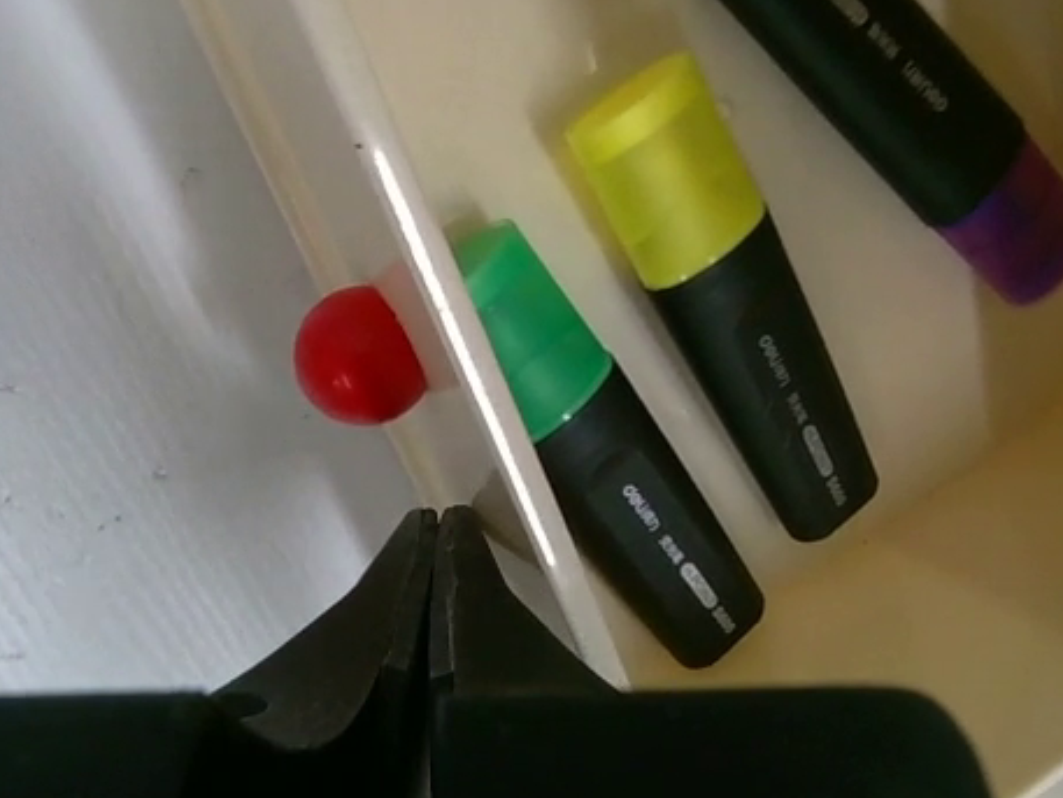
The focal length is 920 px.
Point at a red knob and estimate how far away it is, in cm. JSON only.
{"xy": [361, 375], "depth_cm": 12.0}
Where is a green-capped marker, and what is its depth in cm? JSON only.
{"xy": [640, 517], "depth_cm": 17.8}
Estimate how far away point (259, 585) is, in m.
0.17
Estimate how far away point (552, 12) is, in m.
0.16
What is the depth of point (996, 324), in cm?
21.5
